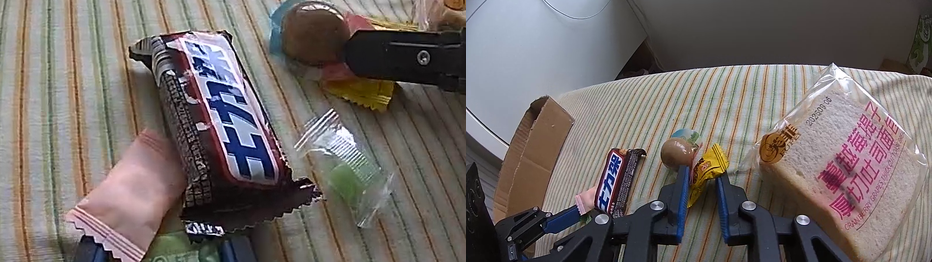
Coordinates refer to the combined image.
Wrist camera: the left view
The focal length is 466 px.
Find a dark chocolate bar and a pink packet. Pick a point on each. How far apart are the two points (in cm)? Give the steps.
Dark chocolate bar: at (219, 119), depth ≈ 13.3 cm
Pink packet: at (132, 199), depth ≈ 12.8 cm
Offset across the image ≈ 3.3 cm
Depth offset = 13.3 - 12.8 = 0.5 cm
Straight-line distance = √(offset across the image² + depth offset²) = √(3.3² + 0.5²) = 3.3 cm
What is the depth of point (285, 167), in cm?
12.7
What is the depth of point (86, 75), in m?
0.161
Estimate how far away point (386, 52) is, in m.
0.155
